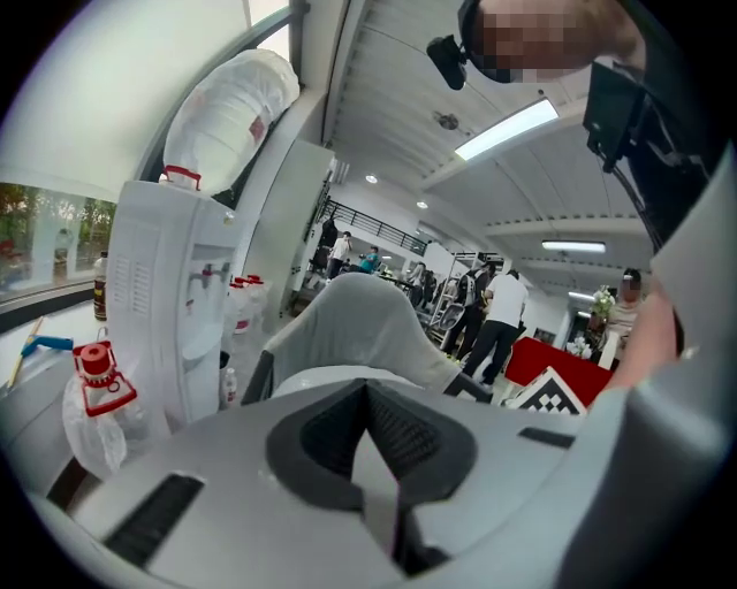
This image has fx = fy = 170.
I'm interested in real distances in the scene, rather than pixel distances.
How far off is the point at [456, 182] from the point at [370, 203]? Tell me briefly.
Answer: Looks like 221 cm.
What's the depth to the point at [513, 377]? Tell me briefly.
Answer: Estimated at 92 cm.
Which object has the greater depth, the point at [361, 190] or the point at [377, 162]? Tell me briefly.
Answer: The point at [361, 190], I'd say.
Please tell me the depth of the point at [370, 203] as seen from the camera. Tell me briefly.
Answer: About 412 cm.
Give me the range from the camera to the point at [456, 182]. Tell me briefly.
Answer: It's roughly 248 cm from the lens.
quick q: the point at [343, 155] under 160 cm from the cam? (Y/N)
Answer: N
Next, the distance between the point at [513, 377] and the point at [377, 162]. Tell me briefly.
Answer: 337 cm
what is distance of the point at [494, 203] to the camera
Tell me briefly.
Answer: Somewhere near 254 cm.
